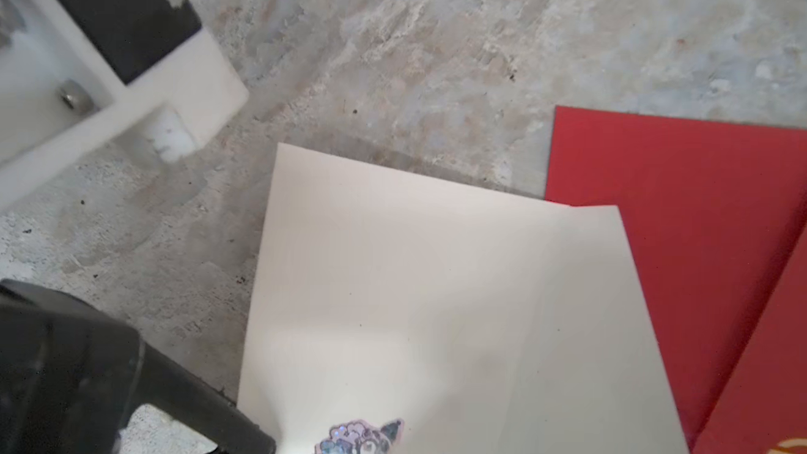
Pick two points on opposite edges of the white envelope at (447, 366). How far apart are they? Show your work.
Real size ≈ 15.0 cm
Endpoints: (242, 366), (662, 366)
Size in pixels = 662 − 242 = 420 px
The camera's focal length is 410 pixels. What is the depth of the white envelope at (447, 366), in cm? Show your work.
Depth = focal length × real size / size in pixels = 410 × 15.0 / 420 = 14.6 cm
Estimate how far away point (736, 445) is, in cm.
13.4
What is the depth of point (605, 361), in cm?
14.3
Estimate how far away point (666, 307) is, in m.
0.145
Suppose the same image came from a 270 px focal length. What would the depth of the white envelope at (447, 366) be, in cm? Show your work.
Depth = focal length × real size / size in pixels = 270 × 15.0 / 420 = 9.6 cm
